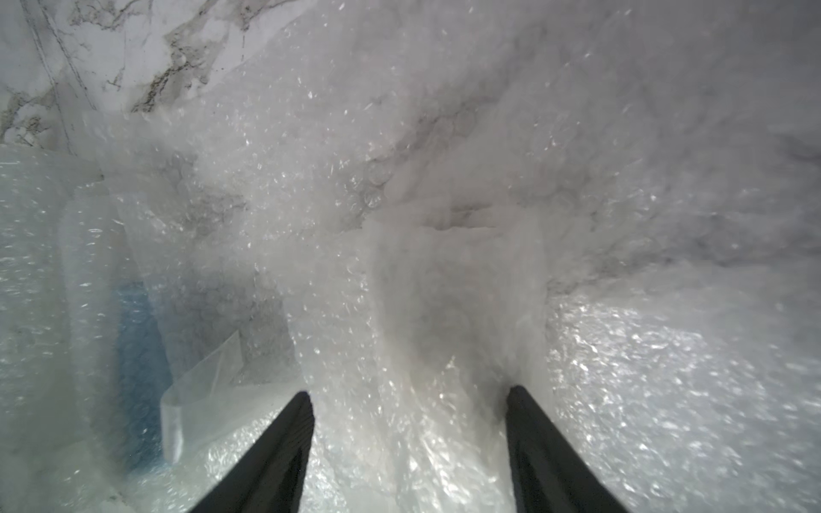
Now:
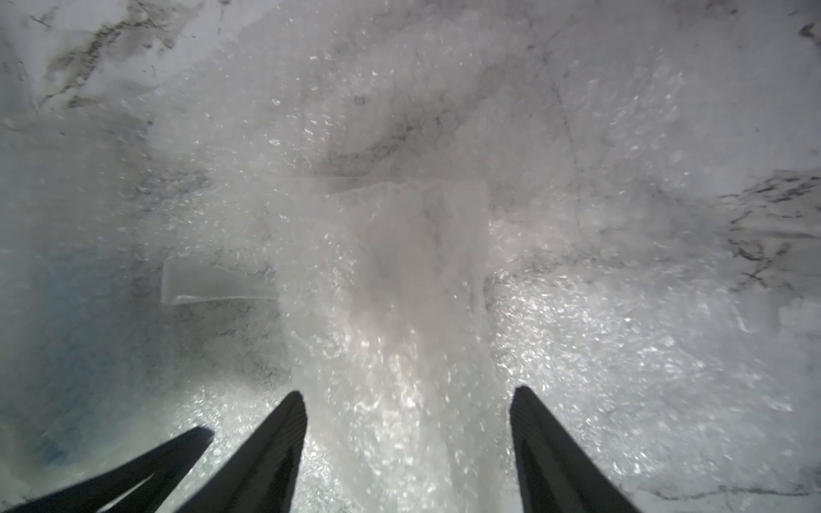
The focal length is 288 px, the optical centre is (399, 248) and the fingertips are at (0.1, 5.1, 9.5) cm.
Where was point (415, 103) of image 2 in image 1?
[440, 90]
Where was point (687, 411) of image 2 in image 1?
out of view
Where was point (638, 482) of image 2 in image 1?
out of view
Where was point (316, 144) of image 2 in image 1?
[342, 152]
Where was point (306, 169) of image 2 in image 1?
[336, 179]
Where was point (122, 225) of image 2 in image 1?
[178, 252]
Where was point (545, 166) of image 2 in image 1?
[615, 137]
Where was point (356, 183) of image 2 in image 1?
[385, 188]
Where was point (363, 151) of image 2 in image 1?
[388, 153]
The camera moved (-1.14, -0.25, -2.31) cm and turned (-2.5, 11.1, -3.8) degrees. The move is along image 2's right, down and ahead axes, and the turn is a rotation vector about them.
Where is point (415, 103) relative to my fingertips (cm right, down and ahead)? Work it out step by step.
In image 1: (440, 90)
Lens distortion: small
Corrected for the turn = (440, 90) rotated by (2.5, -11.1, 3.8) degrees = (395, 77)
Shift in y = 77 − 103 = -26 px
Pixels from centre = 77 − 248 = -171 px
Depth = (focal length × move down − pixels from centre × move ahead) / shift = (288 × (-0.25) − (-171) × (-2.31)) / (-26) = (-72 − 395.01) / (-26) = -467.01 / (-26) = 18.0 cm
Right of the camera ≈ 1.0 cm
Down from the camera ≈ -8.5 cm
From the fingertips = (right, down, depth) − fingertips = (1.0, -8.5, 18.0) − (0.1, 5.1, 9.5) = (0.9, -13.6, 8.5) cm
Would the fingertips close on that exact spot? no
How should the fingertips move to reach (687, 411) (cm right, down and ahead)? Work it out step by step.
In image 1: out of view, so can't triangulate
Depth by eye ≈ 17.1 cm
Right of the camera ≈ 17.2 cm
Down from the camera ≈ 9.0 cm
From the fingertips = (right, down, depth) − fingertips = (17.2, 9.0, 17.1) − (0.1, 5.1, 9.5) = (17.1, 3.9, 7.6) cm
Would the fingertips close on that exact spot? no
